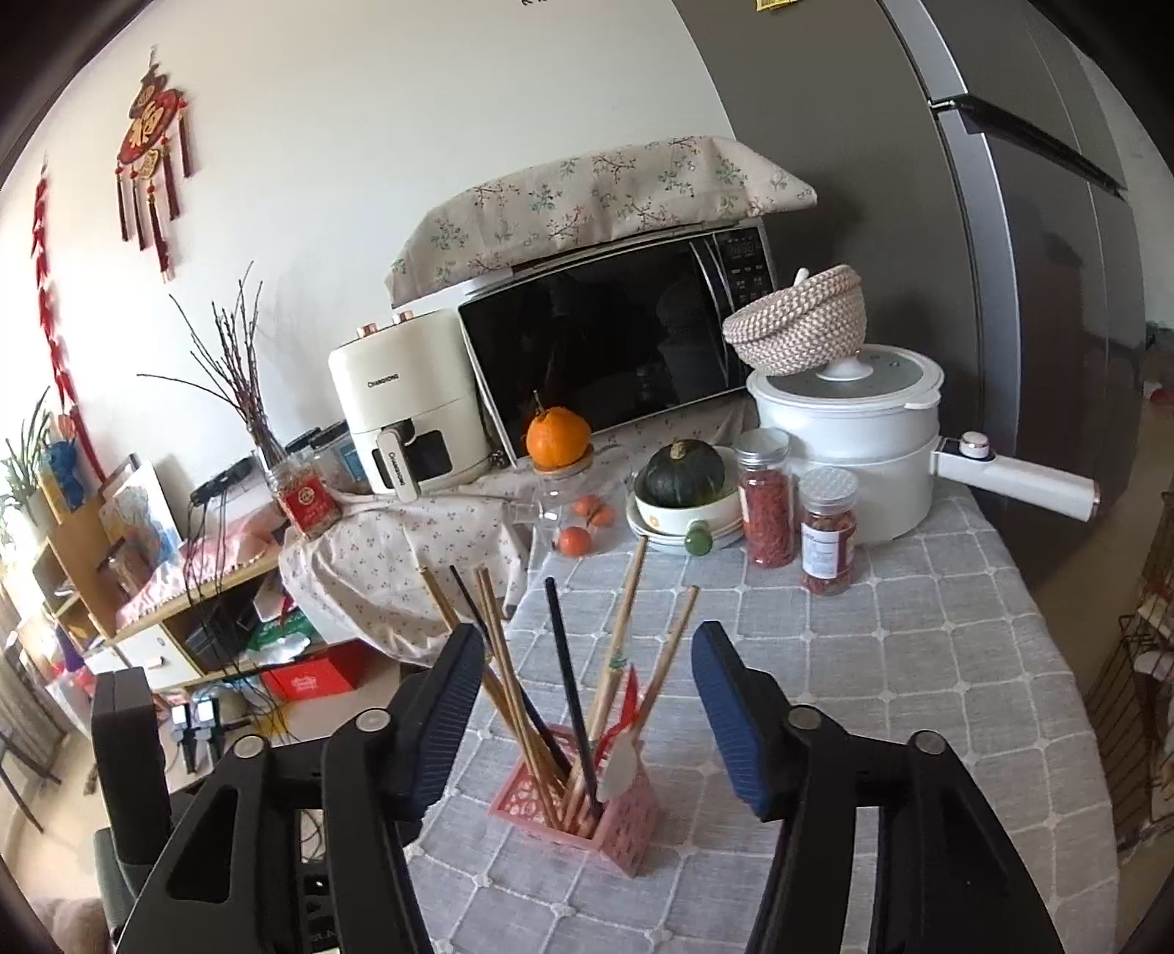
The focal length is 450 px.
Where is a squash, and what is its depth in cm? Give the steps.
Location: (687, 472)
Edges: (643, 473), (725, 473)
Span in pixels = 725 − 643 = 82 px
Actual span ≈ 10.1 cm
Depth = focal length × actual span / span in pixels = 450 × 10.1 / 82 = 55.4 cm
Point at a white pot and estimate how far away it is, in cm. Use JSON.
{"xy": [866, 415], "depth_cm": 35.6}
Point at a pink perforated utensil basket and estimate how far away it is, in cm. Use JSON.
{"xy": [625, 829], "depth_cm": 23.1}
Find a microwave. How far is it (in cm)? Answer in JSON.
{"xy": [609, 332], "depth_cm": 58.6}
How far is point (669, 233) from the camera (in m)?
0.526
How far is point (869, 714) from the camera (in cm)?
29.1
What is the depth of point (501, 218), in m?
0.474
